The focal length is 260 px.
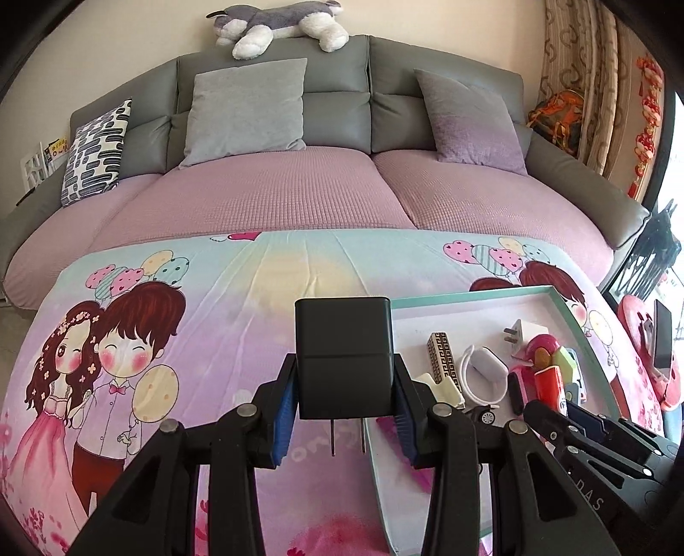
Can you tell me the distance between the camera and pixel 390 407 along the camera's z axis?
93mm

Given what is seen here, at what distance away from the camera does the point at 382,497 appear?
0.156 meters

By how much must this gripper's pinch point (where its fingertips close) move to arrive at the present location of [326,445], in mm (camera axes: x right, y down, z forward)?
(-12, 89, 59)

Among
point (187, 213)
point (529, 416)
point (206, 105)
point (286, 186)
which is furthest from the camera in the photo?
point (206, 105)

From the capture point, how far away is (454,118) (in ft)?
2.170

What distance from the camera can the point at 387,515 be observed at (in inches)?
5.72

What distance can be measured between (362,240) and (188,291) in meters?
0.251

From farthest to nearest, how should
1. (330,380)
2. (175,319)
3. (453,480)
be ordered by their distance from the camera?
(175,319), (330,380), (453,480)

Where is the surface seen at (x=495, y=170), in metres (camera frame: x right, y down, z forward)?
(0.522, -0.420, 0.705)

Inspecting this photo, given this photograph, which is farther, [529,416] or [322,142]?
[322,142]

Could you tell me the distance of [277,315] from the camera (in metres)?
0.278

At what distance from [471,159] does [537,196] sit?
9.73 inches

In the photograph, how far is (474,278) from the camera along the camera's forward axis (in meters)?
0.327

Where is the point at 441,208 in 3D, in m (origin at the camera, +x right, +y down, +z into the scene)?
(0.211, -0.180, 0.499)

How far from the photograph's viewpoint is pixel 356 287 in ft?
1.013

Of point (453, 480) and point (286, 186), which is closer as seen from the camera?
point (453, 480)

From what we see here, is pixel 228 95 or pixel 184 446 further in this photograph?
pixel 228 95

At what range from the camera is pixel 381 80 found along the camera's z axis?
0.754 metres

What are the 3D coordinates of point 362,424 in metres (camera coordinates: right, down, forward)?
(0.018, 0.109, 0.201)

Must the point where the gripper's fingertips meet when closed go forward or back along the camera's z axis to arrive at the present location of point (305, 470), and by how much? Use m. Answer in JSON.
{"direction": "forward", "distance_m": 0.043}

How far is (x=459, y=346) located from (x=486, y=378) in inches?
1.82

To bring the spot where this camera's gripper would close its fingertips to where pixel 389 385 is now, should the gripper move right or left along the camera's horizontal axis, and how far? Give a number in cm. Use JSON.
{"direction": "right", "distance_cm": 1.9}

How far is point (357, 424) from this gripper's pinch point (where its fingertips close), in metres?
0.105

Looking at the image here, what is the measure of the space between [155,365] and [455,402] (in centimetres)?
29.0

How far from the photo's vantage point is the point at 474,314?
280 mm

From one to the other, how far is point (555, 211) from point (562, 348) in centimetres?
64.0
